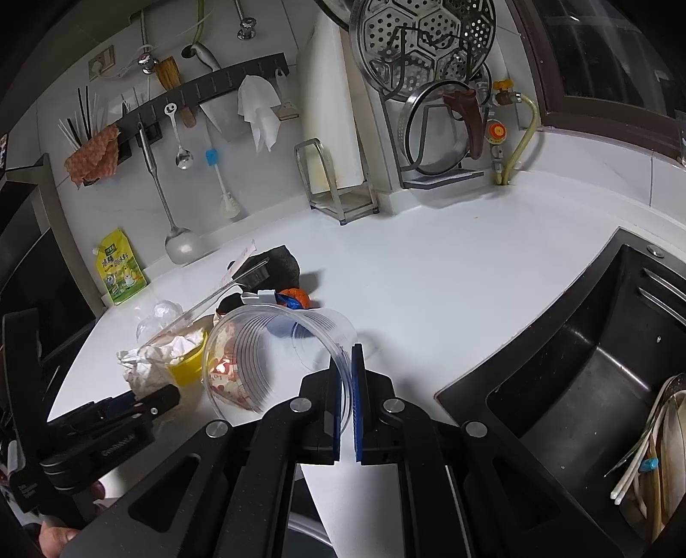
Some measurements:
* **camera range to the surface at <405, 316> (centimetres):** 22.9
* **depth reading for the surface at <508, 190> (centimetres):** 46.0
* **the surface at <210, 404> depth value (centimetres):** 19.2
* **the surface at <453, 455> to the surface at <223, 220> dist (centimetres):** 67.3
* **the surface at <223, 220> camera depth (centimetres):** 59.7
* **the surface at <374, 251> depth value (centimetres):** 35.5
